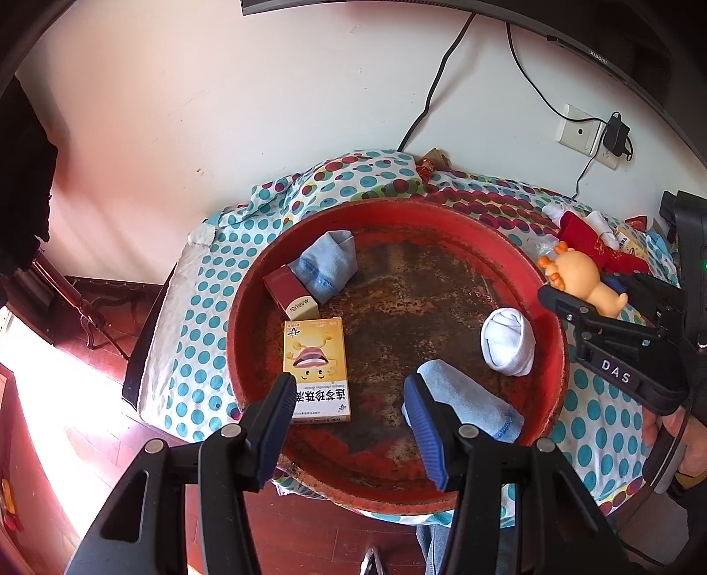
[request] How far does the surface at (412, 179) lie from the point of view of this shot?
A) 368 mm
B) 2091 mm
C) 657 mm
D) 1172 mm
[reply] A)
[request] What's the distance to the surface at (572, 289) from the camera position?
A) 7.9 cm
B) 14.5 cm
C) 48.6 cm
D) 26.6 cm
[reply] B)
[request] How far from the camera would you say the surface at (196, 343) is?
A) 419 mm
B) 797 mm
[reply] A)
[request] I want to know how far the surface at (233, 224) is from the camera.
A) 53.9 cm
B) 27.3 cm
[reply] A)
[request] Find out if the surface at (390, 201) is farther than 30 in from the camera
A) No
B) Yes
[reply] A)
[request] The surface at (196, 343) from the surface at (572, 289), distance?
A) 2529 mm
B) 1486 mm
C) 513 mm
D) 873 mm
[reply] C)
